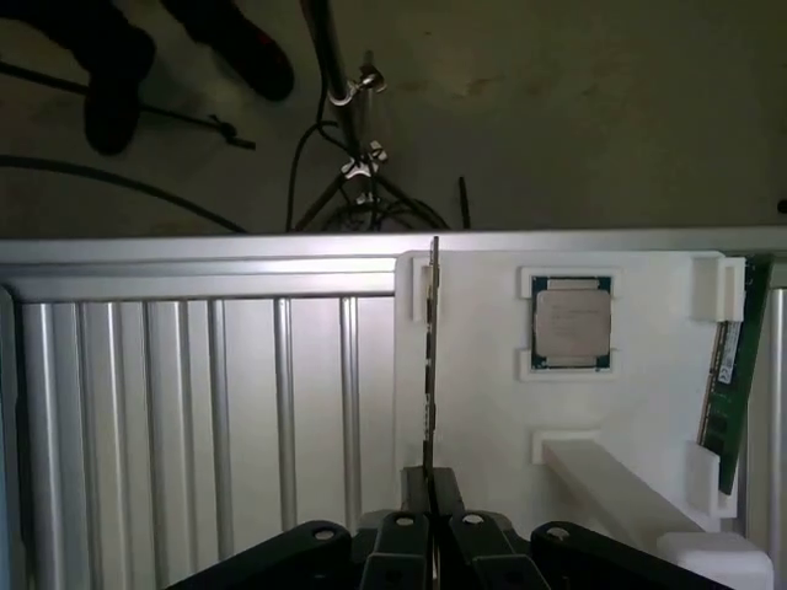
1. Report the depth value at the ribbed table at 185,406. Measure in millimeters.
Around 287 millimeters.
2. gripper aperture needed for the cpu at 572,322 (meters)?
Around 0.044 meters.
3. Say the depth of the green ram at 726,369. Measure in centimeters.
Around 27.0 centimeters.
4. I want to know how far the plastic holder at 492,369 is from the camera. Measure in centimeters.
Around 27.8 centimeters.
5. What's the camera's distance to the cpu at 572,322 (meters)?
Around 0.266 meters.
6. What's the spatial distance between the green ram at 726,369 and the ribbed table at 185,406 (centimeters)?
Around 31.3 centimeters.
